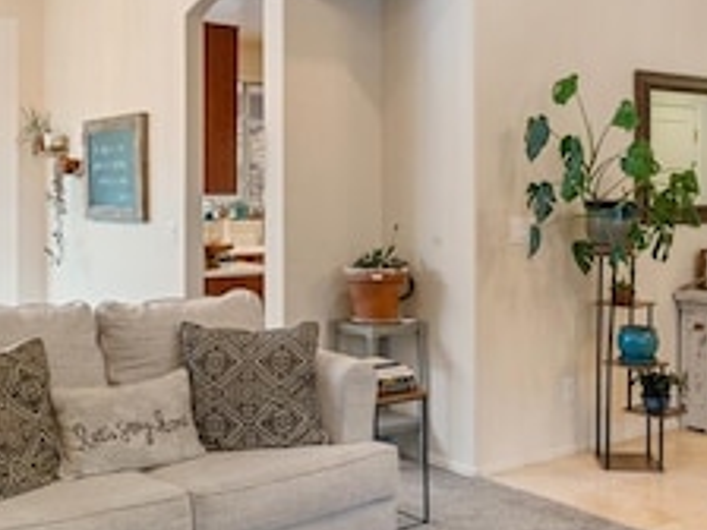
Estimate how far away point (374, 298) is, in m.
4.664
